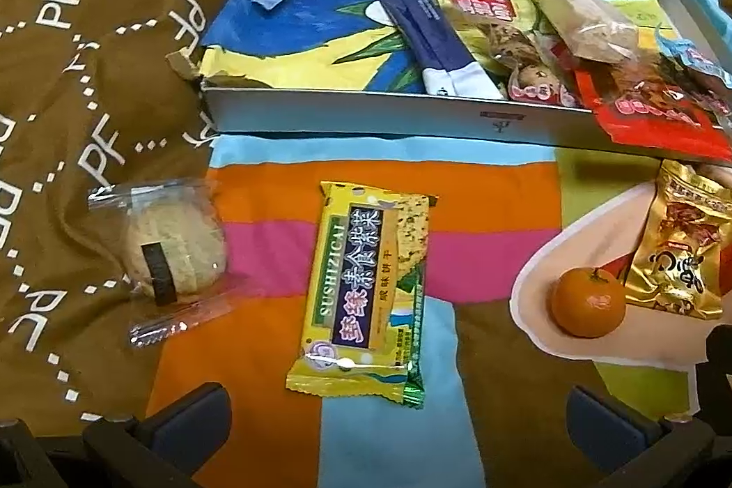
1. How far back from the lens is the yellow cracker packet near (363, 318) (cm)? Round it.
roughly 22 centimetres
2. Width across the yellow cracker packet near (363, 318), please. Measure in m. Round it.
roughly 0.05 metres
